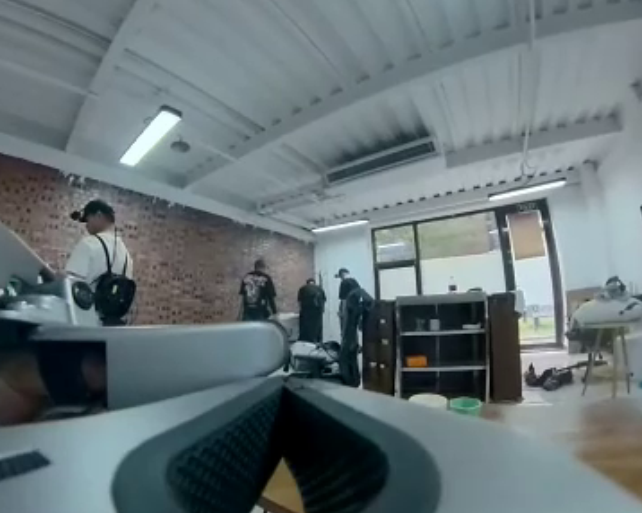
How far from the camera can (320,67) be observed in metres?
1.989

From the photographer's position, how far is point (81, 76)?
1.543m

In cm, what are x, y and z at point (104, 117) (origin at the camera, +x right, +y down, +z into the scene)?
(-226.9, -149.3, 213.4)

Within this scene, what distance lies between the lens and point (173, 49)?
5.211 feet

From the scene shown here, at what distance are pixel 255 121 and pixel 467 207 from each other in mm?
4161

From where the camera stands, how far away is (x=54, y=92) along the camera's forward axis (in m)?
1.573

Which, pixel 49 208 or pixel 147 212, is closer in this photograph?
pixel 49 208

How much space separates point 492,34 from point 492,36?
0.019 metres

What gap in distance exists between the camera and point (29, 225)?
1.955 metres

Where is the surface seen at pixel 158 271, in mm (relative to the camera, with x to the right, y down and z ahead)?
(-2180, 226, 3264)

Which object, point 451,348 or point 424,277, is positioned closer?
point 451,348

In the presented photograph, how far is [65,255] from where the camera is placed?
7.506 ft

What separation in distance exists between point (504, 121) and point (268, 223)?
399.5cm

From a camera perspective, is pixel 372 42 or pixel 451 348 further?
pixel 451 348

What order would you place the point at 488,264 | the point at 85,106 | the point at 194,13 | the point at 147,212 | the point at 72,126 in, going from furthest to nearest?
the point at 488,264 → the point at 147,212 → the point at 72,126 → the point at 85,106 → the point at 194,13

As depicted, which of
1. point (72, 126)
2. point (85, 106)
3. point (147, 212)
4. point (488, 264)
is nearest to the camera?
point (85, 106)

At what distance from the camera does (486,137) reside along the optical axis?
3007mm

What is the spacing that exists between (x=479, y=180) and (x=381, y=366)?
144.37 inches

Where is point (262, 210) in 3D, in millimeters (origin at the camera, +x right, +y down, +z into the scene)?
(-1020, -811, 4659)

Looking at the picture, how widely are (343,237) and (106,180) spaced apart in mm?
4370

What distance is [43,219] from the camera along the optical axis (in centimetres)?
209.1

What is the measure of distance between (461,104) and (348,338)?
2.535 m

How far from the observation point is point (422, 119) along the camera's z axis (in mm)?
2700
